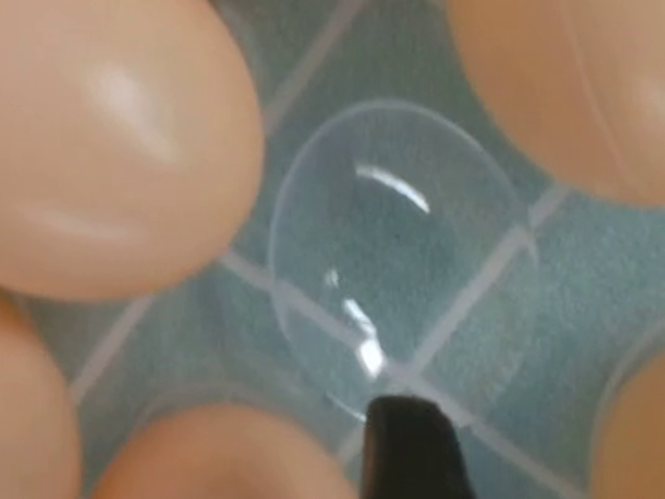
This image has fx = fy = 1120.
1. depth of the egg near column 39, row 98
Looks like 11.8 cm.
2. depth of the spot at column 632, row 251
Looks like 17.1 cm.
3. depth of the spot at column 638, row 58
Looks like 11.9 cm.
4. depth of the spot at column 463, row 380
Looks like 17.4 cm.
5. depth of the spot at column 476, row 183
Looks like 16.6 cm.
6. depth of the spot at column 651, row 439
Looks like 15.6 cm.
